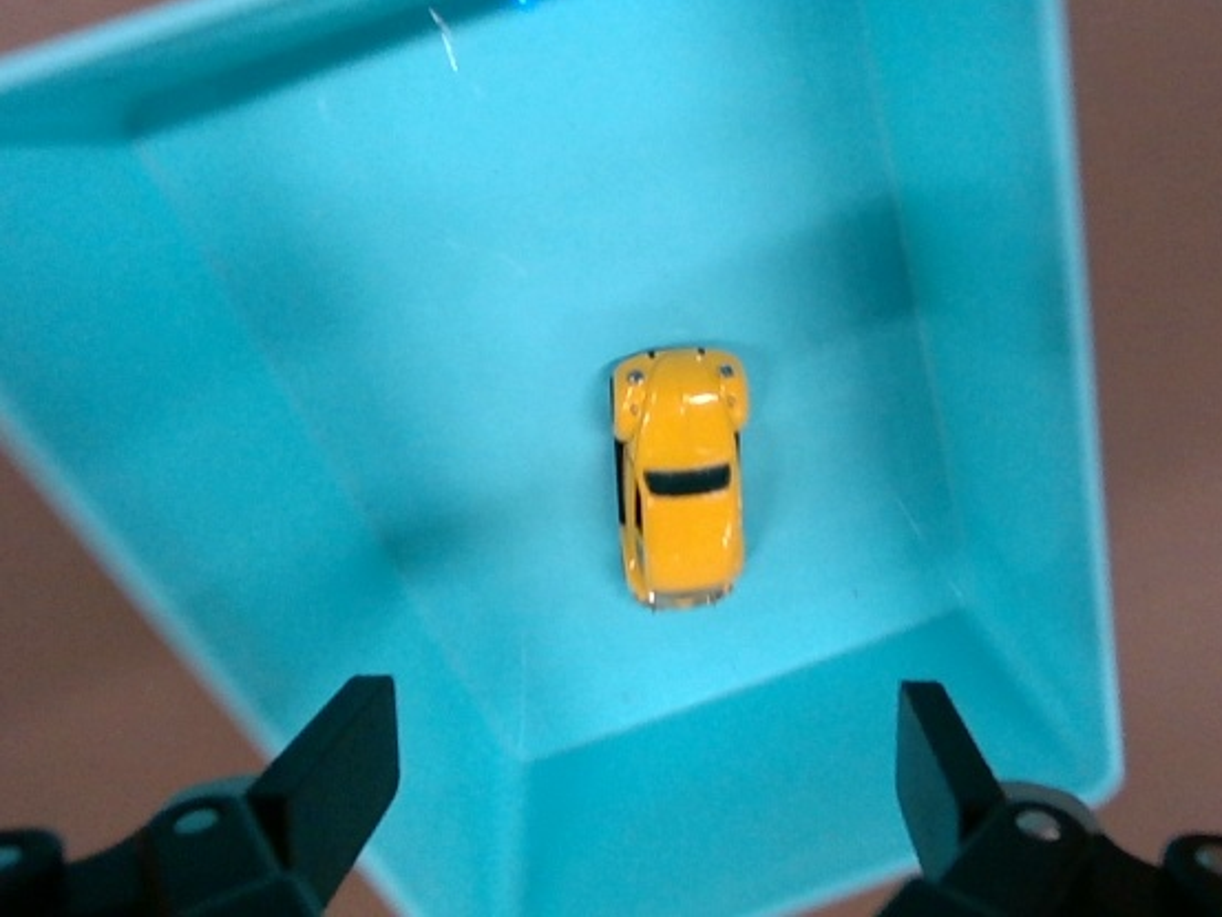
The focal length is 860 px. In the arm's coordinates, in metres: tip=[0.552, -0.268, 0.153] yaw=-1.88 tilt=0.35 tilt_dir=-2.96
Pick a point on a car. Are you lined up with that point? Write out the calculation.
Car: pixel (679, 398)
Going straight down, the gripper lands at: (598, 364)
Gap right in the picture ≈ 0.025 m
Gap up in the picture ≈ -0.003 m
Picture right, in the arm's axes = (cos(yaw), sin(yaw)) = (cos(-1.88), sin(-1.88)) = (-0.304, -0.953)
Picture up, in the arm's axes = (-sin(yaw), cos(yaw)) = (0.953, -0.304)
Move = gap right · picture right + gap up · picture up = 0.025 · (-0.304, -0.953) + (-0.003) · (0.953, -0.304) = (-0.010, -0.023) m
Target = tip + move = (0.552, -0.268) + (-0.010, -0.023) = (0.542, -0.291) m
Length of the move = √((-0.010)² + (-0.023)²) = 0.025 m
Lined up (within 0.02 m)? 0.025 ≥ 0.02, so no
